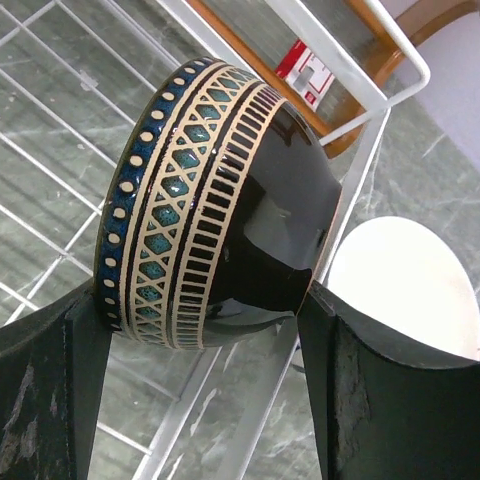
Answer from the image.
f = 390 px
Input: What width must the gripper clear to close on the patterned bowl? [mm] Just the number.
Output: 66
